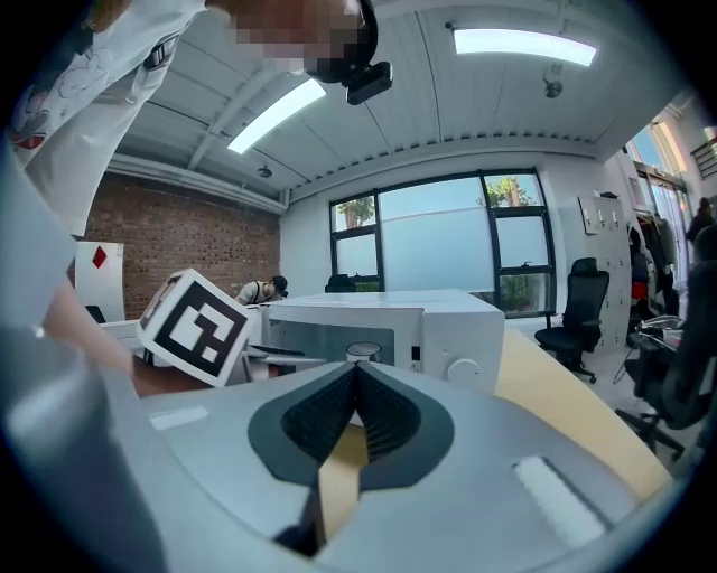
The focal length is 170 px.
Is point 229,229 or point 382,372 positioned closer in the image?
point 382,372

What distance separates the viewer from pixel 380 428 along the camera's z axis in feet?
0.255

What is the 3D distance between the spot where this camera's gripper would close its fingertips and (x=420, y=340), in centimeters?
14.0

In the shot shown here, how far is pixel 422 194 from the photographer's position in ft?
7.490

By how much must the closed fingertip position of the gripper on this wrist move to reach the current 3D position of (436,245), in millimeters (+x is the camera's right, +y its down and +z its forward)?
(1115, -571, 2145)

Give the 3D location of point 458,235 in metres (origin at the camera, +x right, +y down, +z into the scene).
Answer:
(1.387, -0.644, 2.096)

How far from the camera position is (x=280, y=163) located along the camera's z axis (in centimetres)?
218.8

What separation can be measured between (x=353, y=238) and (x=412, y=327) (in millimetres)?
2843

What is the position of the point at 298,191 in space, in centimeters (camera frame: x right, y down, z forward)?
(-117.1, -177.2, 299.3)

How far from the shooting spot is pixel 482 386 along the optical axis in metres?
0.157

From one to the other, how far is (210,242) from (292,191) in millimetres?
1827

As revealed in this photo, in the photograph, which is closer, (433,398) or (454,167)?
(433,398)

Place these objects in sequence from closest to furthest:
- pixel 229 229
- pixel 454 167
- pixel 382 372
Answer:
pixel 382 372 < pixel 454 167 < pixel 229 229

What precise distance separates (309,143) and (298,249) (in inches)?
74.18

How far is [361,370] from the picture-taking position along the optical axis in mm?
95

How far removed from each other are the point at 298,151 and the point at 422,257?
236.9cm

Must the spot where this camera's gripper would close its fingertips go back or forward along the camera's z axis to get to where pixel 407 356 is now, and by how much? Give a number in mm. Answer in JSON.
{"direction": "forward", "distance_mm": 112}

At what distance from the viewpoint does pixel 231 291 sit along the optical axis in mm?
2626

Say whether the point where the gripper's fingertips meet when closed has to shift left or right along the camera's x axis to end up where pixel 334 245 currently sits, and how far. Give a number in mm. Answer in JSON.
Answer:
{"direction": "left", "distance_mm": 438}

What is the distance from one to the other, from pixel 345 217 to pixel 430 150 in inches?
69.25

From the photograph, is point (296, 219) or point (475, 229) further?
point (296, 219)

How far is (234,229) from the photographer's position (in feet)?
8.556

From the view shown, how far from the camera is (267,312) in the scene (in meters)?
0.346

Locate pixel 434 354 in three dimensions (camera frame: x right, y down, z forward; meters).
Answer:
(0.090, 0.086, 0.182)

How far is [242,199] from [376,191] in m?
2.382

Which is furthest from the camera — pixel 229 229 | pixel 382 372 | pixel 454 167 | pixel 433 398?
pixel 229 229

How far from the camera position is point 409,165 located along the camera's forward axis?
2.161 m
